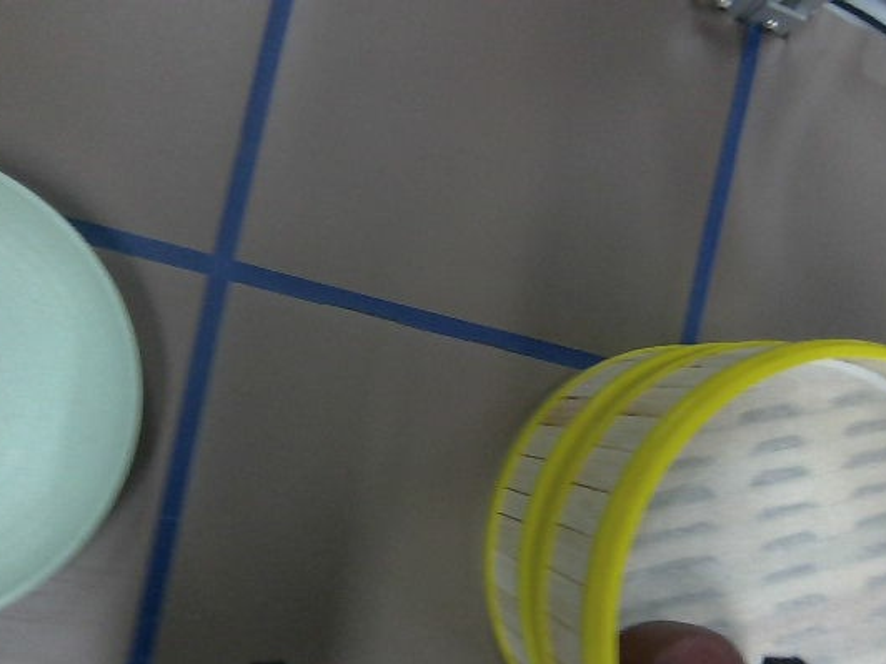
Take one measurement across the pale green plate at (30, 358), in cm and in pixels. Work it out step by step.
True size ~ 16.3 cm
Opposite edges: (31, 193), (31, 588)
Apparent size = 588 - 193 = 395 px
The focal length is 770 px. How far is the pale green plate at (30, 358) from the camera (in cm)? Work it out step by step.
Depth = focal length * true size / apparent size = 770 * 16.3 / 395 = 31.8 cm
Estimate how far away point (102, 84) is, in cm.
34.9
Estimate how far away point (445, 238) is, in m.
0.391
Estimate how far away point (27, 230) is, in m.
0.330
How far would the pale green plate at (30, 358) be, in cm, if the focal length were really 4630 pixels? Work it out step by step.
Depth = focal length * true size / apparent size = 4630 * 16.3 / 395 = 191.1 cm
